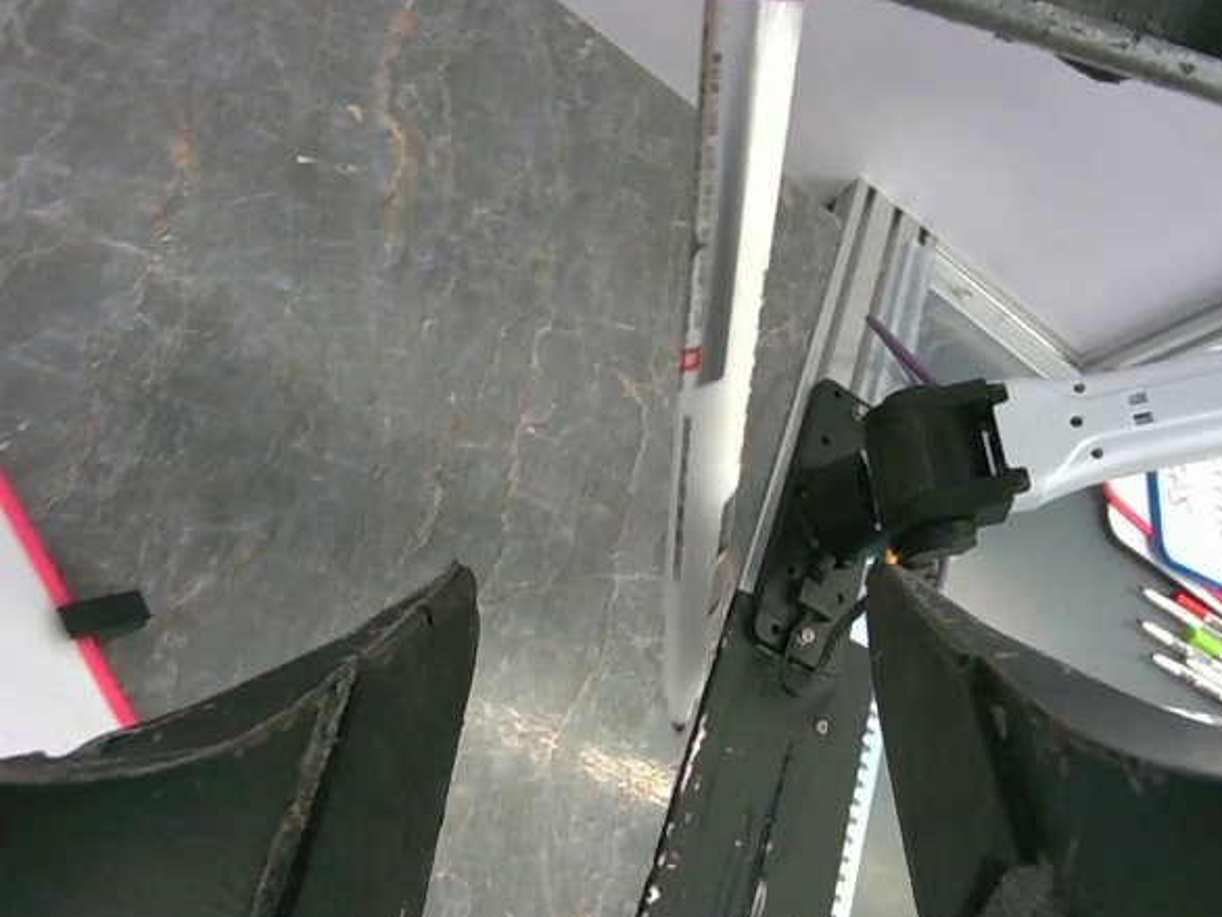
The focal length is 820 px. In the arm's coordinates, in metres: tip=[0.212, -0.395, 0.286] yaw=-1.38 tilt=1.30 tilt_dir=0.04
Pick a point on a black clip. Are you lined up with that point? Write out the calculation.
Black clip: at (101, 613)
Where the gripper would land if lowered vertically: (390, 729)
Offset right in the picture ≈ -0.116 m
Offset up in the picture ≈ 0.034 m
Picture right, in the arm's axes = (cos(yaw), sin(yaw)) = (cos(-1.38), sin(-1.38)) = (0.190, -0.982)
Picture up, in the arm's axes = (-sin(yaw), cos(yaw)) = (0.982, 0.190)
Move = offset right × picture right + offset up × picture up = -0.116 × (0.190, -0.982) + 0.034 × (0.982, 0.190) = (0.011, 0.120) m
Target = tip + move = (0.212, -0.395) + (0.011, 0.120) = (0.223, -0.275) m
Distance to move = √(0.011² + 0.120²) = 0.121 m
Lined up (within 0.02 m)? 0.121 ≥ 0.02, so no
